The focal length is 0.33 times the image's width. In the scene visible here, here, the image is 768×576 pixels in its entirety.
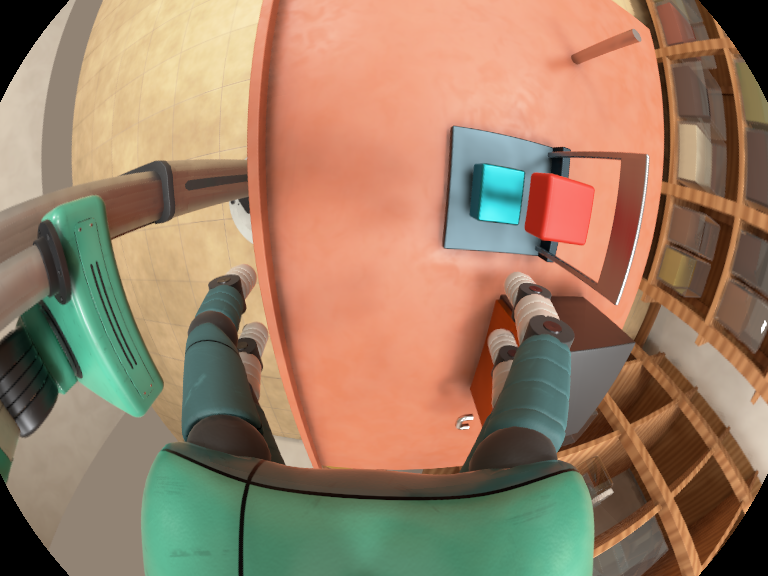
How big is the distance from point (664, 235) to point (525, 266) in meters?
1.57

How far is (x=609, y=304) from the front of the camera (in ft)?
1.08

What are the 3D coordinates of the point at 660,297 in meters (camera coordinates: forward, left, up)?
(0.875, -1.621, -0.056)

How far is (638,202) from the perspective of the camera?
11.6 centimetres

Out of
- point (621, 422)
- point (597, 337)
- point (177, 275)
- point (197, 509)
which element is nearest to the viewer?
point (197, 509)

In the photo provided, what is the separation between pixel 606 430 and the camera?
1410mm

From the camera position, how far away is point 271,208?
0.905ft

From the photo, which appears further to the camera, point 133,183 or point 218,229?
point 218,229

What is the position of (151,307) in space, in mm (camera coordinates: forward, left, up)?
(1299, 1657, -139)

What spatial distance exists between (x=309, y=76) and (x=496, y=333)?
309 millimetres

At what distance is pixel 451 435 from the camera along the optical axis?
460 mm

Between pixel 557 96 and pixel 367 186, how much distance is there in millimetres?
275

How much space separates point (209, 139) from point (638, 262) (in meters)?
1.58

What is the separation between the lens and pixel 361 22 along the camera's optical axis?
0.18 m

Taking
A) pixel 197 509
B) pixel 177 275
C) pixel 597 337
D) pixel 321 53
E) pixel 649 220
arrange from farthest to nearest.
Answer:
pixel 177 275
pixel 649 220
pixel 597 337
pixel 321 53
pixel 197 509

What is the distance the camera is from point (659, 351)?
44.35 inches

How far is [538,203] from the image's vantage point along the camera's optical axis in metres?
0.16

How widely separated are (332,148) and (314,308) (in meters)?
0.20

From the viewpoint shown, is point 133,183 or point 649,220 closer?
point 133,183

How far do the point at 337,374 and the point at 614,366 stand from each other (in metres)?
0.40

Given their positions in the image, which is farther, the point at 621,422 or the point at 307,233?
the point at 621,422

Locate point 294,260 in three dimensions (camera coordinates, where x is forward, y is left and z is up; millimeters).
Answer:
(304, 111, 34)

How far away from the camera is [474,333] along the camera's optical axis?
34.8cm
